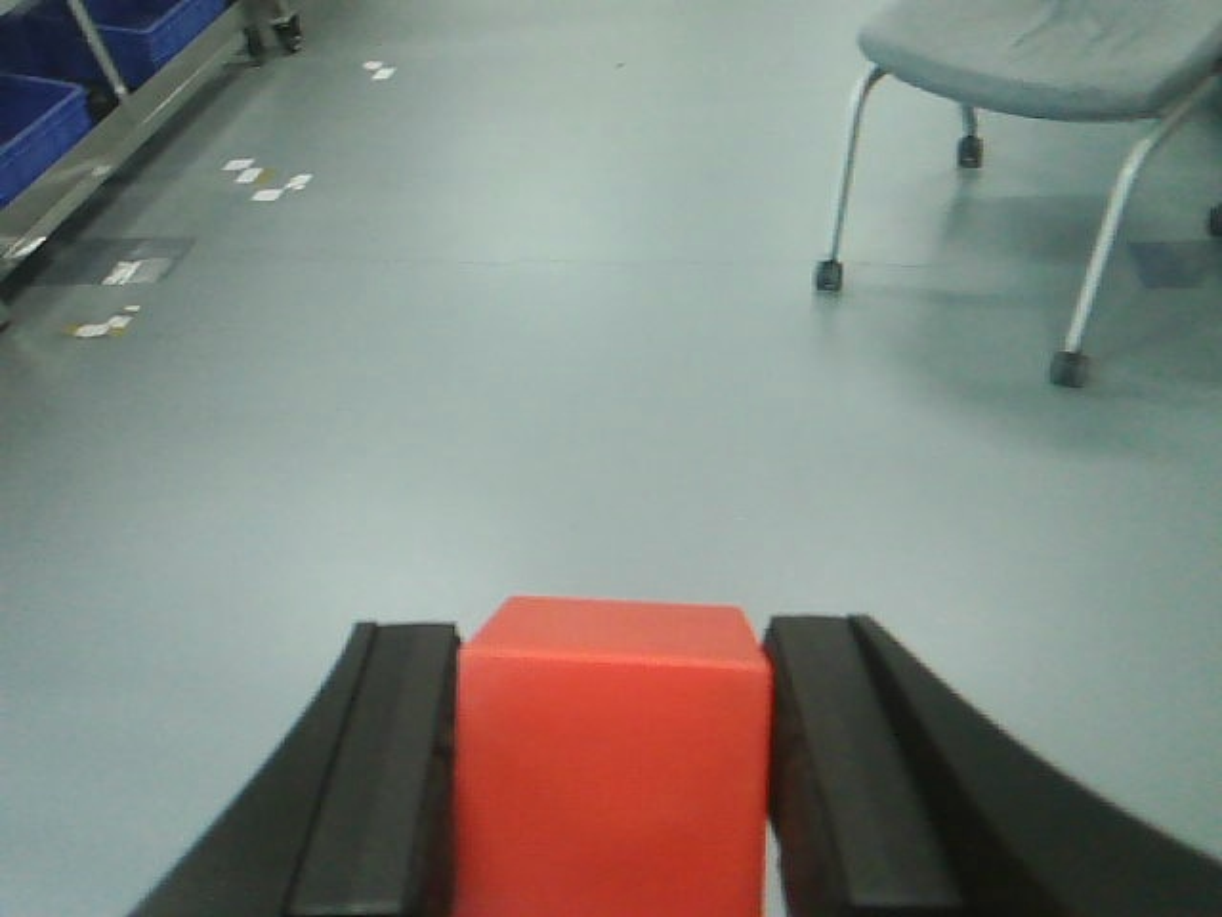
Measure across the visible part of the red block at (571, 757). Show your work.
True size ≈ 2.8 cm
Edge pixels: (457, 757), (766, 757)
Size in the image = 766 - 457 = 309 px
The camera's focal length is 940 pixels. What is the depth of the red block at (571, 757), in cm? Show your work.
Depth = focal length * true size / size in the image = 940 * 2.8 / 309 = 8.5 cm
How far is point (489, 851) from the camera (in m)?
0.077
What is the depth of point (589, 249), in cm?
187.9
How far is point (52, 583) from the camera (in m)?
1.425
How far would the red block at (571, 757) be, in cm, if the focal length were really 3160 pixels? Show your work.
Depth = focal length * true size / size in the image = 3160 * 2.8 / 309 = 28.6 cm
